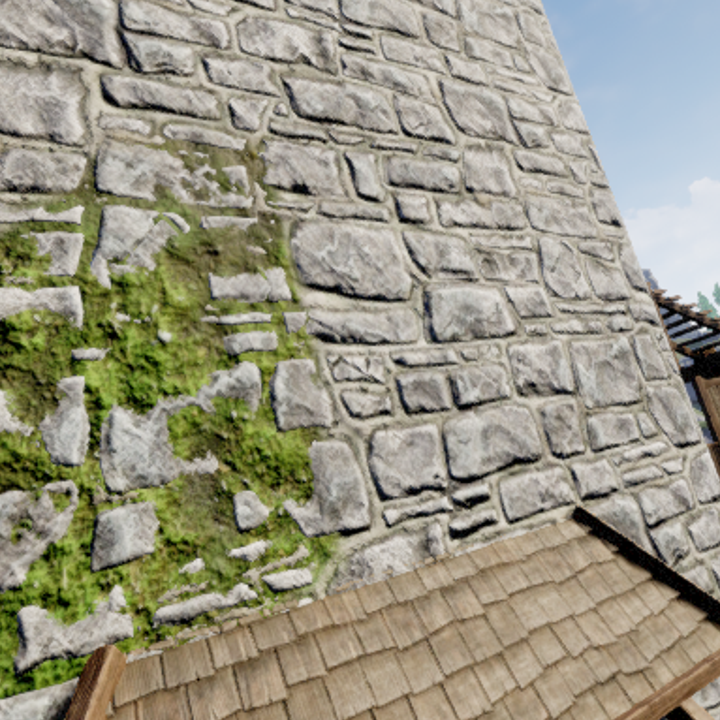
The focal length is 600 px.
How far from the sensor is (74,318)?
3982 mm

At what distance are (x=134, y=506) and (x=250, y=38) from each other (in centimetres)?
427

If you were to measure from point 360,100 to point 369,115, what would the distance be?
0.61 feet

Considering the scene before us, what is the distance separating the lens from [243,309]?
183 inches

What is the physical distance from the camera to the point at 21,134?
161 inches

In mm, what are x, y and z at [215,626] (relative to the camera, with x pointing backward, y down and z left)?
(-3970, 1619, 893)

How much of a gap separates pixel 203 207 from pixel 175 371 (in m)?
1.36

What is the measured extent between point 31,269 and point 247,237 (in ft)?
5.21

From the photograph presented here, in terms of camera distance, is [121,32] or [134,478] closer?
[134,478]

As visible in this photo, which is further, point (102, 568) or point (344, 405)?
point (344, 405)

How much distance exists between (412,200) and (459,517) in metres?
3.03

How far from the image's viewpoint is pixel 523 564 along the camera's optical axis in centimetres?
521

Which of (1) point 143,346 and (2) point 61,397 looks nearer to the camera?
(2) point 61,397

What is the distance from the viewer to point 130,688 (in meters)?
3.57

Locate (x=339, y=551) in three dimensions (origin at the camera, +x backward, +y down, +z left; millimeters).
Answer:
(-4537, 1345, 144)

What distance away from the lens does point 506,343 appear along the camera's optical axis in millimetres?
6060

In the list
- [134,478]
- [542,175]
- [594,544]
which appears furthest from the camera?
[542,175]

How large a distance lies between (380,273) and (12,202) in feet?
9.67

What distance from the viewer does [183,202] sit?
4.61 meters

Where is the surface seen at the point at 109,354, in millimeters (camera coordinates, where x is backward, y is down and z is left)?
(-4043, -61, 1660)

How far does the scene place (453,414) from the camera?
17.9 ft

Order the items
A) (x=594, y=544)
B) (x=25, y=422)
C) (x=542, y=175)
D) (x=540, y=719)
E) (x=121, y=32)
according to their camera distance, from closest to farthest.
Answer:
(x=25, y=422), (x=540, y=719), (x=121, y=32), (x=594, y=544), (x=542, y=175)

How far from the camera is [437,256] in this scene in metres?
5.90
